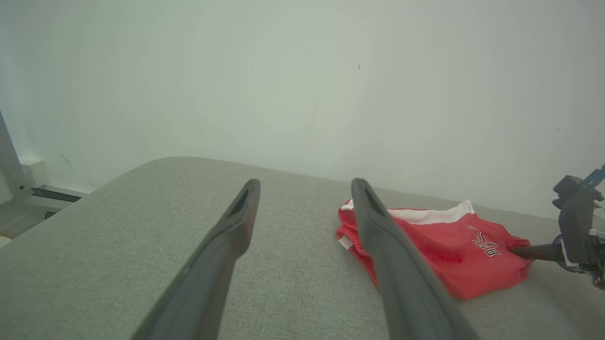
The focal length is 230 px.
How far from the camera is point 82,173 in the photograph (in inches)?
28.83

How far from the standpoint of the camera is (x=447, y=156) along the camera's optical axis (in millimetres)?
622

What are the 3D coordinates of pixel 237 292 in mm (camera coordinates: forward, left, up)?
(230, 68, -116)

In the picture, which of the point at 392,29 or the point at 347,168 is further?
the point at 347,168

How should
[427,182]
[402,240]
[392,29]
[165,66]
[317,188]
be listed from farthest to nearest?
[427,182] → [165,66] → [392,29] → [317,188] → [402,240]

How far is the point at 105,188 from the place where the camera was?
0.371 m

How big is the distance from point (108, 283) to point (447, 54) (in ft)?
2.424

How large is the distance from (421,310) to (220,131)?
661mm

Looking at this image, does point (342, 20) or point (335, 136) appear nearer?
point (342, 20)

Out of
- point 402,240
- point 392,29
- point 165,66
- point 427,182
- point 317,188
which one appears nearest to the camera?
point 402,240

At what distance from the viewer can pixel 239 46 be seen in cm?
55.0

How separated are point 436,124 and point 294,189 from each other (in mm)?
433

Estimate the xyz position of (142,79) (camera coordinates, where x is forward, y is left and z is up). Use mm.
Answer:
(596, 432, 272)

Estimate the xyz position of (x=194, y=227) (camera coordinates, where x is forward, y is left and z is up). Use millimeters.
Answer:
(302, 145, -64)

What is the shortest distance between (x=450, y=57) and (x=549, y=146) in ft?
1.275

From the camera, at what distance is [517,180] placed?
63.3 centimetres

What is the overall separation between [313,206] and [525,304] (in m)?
0.303

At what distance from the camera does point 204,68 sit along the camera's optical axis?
1.887 ft

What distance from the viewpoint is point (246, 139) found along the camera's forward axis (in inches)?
25.34

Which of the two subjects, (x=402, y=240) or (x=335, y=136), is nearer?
(x=402, y=240)

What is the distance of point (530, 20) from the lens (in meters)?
0.477

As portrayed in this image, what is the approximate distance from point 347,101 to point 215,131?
0.372 m

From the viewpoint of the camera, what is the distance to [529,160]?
60.9cm
